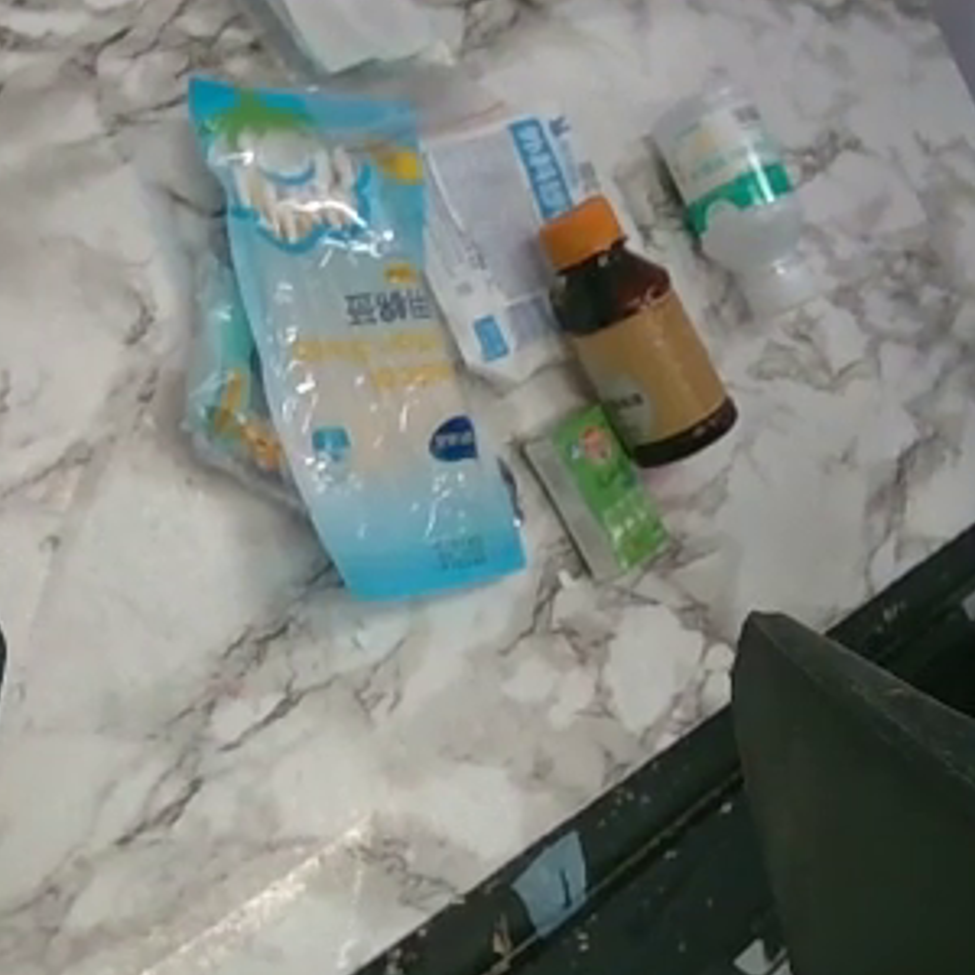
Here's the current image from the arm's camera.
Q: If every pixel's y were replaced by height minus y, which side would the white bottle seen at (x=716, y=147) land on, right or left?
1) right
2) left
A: 1
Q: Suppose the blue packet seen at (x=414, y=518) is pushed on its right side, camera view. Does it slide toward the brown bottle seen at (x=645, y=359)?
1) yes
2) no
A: 2
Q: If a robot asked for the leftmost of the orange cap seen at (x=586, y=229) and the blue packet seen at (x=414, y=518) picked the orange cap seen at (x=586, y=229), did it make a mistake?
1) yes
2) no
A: 1
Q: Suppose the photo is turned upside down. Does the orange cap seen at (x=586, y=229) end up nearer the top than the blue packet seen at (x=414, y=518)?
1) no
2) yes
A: 1
